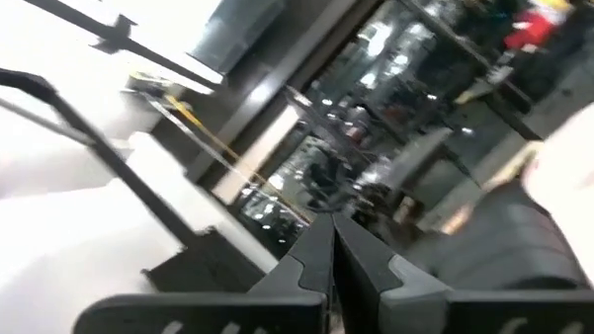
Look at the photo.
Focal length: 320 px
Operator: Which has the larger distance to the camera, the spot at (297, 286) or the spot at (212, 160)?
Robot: the spot at (212, 160)
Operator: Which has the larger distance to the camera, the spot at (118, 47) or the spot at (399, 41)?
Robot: the spot at (399, 41)
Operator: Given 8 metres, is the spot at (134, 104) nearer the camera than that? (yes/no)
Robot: yes
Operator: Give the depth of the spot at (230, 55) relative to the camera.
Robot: 3.57 metres
